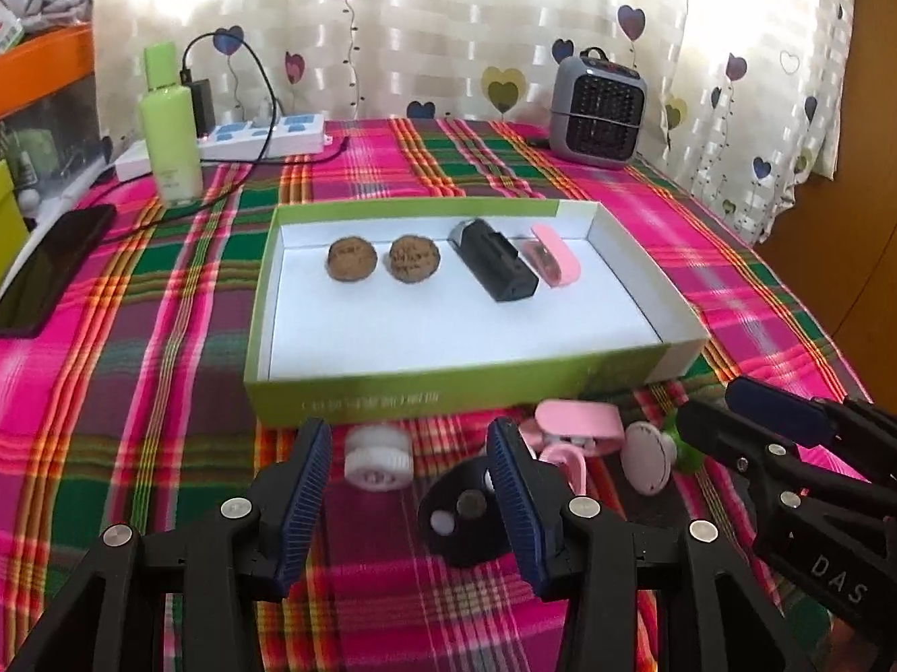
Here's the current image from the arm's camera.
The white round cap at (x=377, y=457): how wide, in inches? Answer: roughly 1.0in
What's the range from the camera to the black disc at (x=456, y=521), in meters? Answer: roughly 0.142m
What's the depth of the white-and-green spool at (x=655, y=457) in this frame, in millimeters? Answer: roughly 147mm
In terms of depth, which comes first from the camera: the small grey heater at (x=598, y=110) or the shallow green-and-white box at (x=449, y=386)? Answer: the shallow green-and-white box
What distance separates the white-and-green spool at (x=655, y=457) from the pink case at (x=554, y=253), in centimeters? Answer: roughly 14.8cm
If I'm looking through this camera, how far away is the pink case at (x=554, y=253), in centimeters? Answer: roughly 25.4cm
